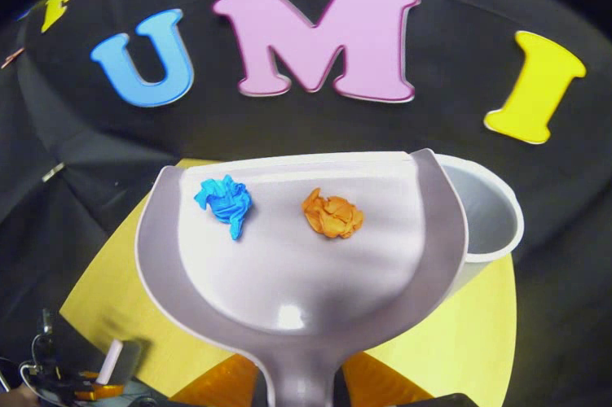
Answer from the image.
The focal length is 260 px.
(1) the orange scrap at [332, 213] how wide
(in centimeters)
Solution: 4.2
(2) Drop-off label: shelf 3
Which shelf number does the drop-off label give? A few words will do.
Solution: Shelf 3
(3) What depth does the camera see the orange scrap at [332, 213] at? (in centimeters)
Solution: 16.6
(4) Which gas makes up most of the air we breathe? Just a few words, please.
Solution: Mostly nitrogen
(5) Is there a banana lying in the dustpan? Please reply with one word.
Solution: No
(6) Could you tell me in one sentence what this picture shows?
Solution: A pale dustpan holding two crumpled scraps is held above a light wooden surface beside a bin, with large colourful letters on a black background.
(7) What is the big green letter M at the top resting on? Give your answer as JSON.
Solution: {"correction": "The big letter M is pink, not green", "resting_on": "a black surface"}
